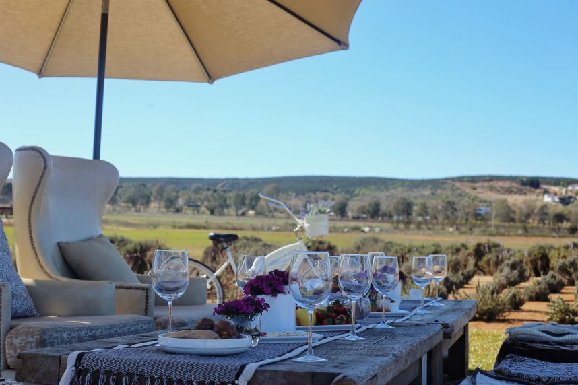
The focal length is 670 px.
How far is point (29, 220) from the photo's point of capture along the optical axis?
346cm

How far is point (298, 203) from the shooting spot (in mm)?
19365

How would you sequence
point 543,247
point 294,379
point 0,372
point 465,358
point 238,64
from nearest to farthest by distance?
1. point 294,379
2. point 0,372
3. point 465,358
4. point 238,64
5. point 543,247

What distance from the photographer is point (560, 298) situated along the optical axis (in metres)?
7.04

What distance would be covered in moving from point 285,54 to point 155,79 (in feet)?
3.89

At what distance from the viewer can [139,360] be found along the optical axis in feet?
4.96

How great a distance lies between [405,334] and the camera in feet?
6.76

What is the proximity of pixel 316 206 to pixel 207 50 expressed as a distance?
82.7 inches

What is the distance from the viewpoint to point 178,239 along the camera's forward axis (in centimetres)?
1739

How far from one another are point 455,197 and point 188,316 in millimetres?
16941

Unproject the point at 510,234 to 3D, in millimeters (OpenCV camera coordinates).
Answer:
(5281, 1006, 16038)

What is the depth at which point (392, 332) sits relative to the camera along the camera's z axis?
2126 millimetres

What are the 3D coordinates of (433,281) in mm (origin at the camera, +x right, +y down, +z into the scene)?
(673, 413, 3120)

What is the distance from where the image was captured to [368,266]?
176cm

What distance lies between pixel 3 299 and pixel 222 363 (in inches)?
48.5

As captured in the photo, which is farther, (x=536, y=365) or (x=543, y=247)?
(x=543, y=247)

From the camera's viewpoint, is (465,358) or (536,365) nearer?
(536,365)

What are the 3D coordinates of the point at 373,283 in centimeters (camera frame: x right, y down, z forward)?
(26, 28, 209)

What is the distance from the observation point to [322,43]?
4303 millimetres

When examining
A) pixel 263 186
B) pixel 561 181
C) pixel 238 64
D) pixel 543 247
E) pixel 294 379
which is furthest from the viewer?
pixel 263 186

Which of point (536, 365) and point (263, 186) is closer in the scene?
point (536, 365)

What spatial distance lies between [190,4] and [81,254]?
179 cm

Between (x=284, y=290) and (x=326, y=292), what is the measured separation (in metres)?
0.46
